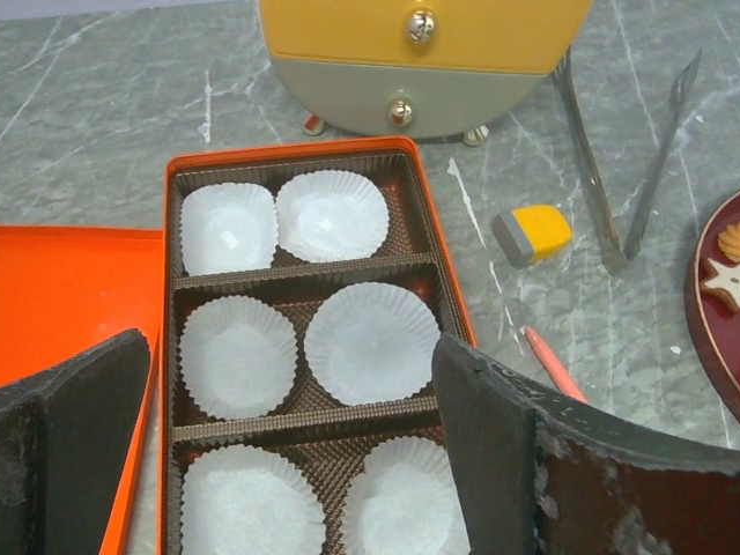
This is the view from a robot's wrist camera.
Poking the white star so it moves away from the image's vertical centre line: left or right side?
Left.
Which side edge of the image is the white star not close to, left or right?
Left.
